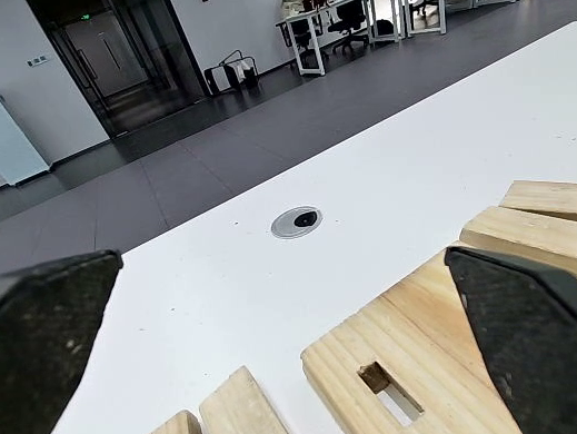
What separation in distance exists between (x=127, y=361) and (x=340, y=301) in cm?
19.2

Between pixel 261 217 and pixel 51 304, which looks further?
pixel 261 217

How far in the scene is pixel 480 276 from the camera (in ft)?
0.252

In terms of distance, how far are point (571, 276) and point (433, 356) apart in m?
0.137

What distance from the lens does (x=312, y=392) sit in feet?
0.668

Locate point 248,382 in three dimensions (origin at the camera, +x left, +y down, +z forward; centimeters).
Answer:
(2.6, 10.6, 20.9)

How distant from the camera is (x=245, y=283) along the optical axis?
13.24 inches

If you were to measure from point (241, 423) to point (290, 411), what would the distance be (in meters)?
0.030

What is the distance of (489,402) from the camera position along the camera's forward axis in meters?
0.147

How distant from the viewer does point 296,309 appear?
0.914ft

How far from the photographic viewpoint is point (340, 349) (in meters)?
0.197

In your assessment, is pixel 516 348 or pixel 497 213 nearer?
pixel 516 348

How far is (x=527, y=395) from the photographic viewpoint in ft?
0.196

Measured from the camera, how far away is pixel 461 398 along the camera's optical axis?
153 millimetres

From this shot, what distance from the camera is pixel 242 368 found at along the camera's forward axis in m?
0.221

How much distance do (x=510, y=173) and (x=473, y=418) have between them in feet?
0.970

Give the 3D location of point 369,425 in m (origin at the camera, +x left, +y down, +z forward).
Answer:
(-0.041, 0.105, 0.158)

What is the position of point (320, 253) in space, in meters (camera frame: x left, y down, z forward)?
(-0.033, 0.037, 0.340)

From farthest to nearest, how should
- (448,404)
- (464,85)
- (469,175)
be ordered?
(464,85)
(469,175)
(448,404)

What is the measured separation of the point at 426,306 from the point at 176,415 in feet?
0.577

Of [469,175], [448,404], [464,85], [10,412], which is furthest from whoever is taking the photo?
[464,85]

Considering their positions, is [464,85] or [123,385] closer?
[123,385]

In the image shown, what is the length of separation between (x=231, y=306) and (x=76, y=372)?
0.787 feet
